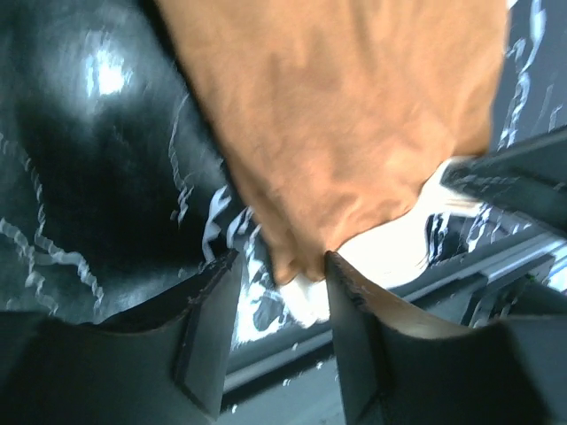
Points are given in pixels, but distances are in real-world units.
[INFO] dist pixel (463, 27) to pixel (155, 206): 155 mm.
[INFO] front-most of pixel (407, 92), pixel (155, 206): Pixel (155, 206).
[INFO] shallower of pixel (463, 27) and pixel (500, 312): Pixel (463, 27).
